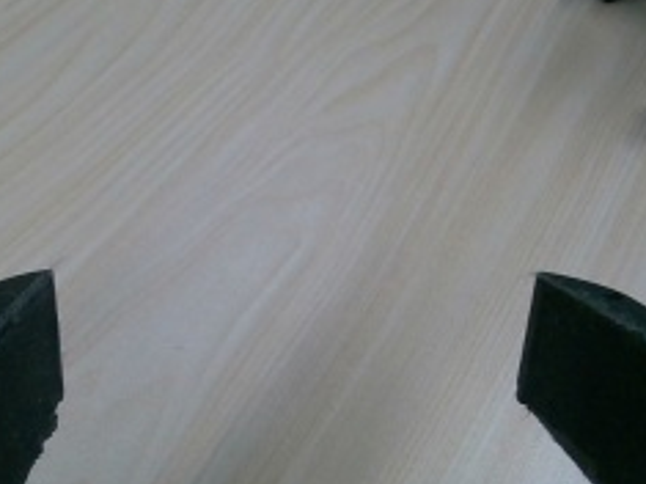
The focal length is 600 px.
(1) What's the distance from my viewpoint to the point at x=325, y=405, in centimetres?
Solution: Estimated at 19.7 cm.
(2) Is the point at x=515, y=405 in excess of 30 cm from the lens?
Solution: no
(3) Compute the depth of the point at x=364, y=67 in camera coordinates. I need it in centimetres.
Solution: 28.1 cm from the camera.
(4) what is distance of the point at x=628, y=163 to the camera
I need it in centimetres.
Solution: The point at x=628, y=163 sits about 26.7 cm away.
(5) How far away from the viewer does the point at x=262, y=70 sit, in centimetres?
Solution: Somewhere near 27.4 cm.
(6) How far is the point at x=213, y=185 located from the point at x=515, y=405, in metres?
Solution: About 0.136 m, straight-line.
